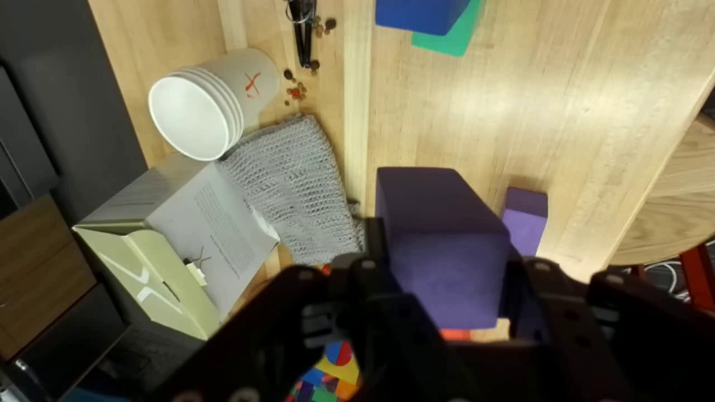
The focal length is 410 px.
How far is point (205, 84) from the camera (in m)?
0.332
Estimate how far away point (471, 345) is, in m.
0.095
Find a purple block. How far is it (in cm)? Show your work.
Position in the image: (448, 235)
Opposite edges: (388, 248), (510, 248)
Apparent size = 510 - 388 = 122 px
Actual size ~ 3.8 cm
Depth = focal length * actual size / apparent size = 410 * 3.8 / 122 = 12.8 cm
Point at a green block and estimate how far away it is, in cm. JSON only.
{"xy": [450, 43], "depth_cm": 27.0}
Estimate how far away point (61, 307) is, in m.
2.541
